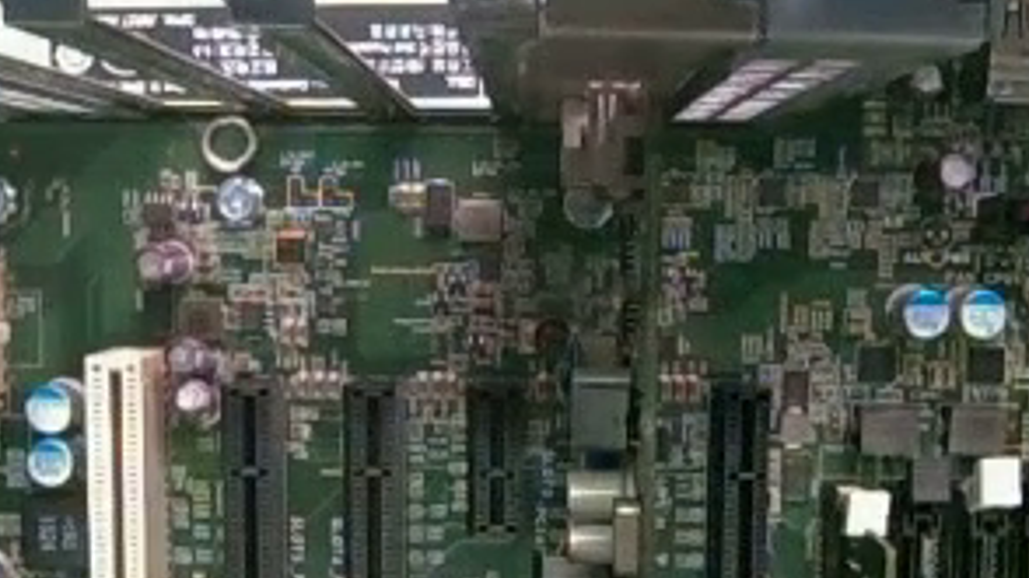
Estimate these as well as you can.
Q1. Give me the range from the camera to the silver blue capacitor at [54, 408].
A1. 228 millimeters

